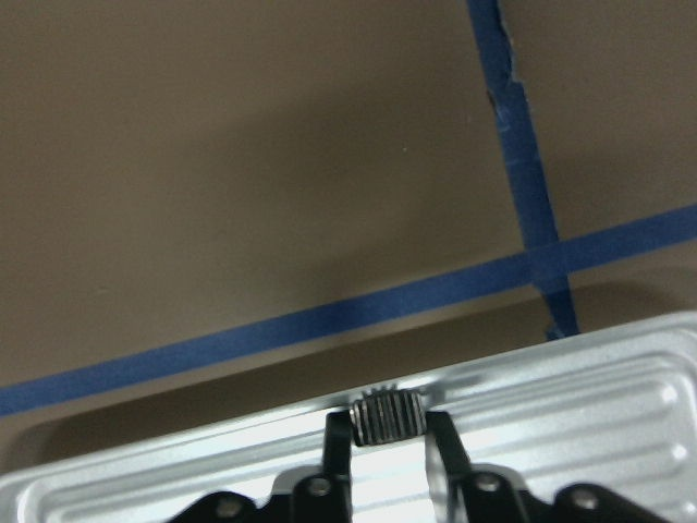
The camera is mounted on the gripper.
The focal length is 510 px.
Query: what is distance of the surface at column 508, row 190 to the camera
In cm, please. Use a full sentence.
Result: The range from the camera to the surface at column 508, row 190 is 15.0 cm.
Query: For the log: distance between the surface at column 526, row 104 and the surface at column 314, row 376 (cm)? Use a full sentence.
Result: The actual distance between the surface at column 526, row 104 and the surface at column 314, row 376 is close to 10.5 cm.
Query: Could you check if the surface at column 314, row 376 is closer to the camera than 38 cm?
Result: yes
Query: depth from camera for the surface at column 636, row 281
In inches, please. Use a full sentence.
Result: The surface at column 636, row 281 is at a depth of 5.9 in.
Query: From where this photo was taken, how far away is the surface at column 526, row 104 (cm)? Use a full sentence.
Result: Seen from the camera, the surface at column 526, row 104 lies at a depth of 14.6 cm.
